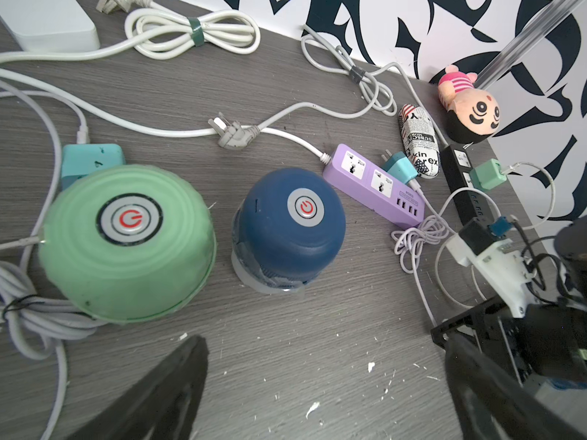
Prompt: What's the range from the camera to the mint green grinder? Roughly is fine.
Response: 14 cm.

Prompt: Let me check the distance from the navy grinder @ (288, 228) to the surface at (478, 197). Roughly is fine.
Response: 43 cm.

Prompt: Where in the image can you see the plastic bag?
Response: Plastic bag not found.

